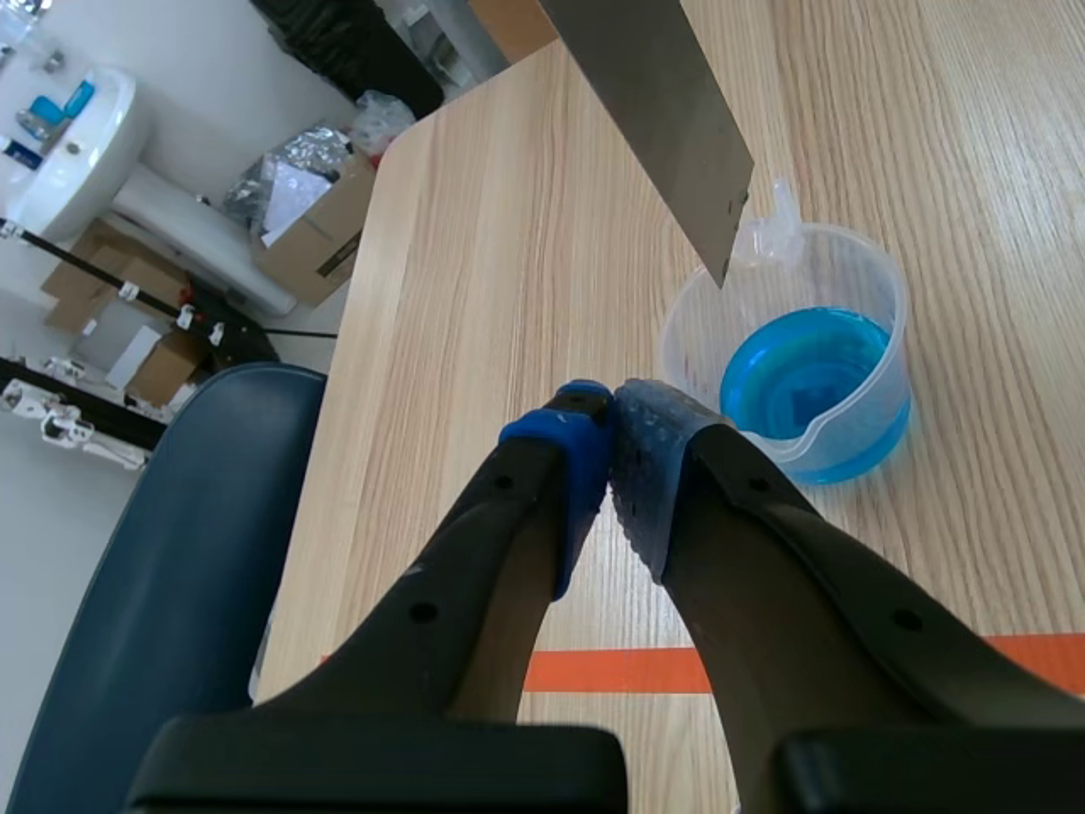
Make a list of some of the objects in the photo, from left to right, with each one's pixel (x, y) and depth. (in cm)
white sink: [80, 178]; 172.5 cm
cardboard box: [82, 297]; 203.2 cm
dark blue chair: [170, 623]; 49.3 cm
cardboard box: [170, 363]; 192.7 cm
cardboard box: [316, 256]; 205.2 cm
black bag: [350, 43]; 194.3 cm
clear plastic bag: [380, 117]; 199.6 cm
clear plastic measuring cup: [801, 345]; 31.0 cm
blue liquid: [801, 365]; 31.4 cm
orange tape strip: [1058, 658]; 23.1 cm

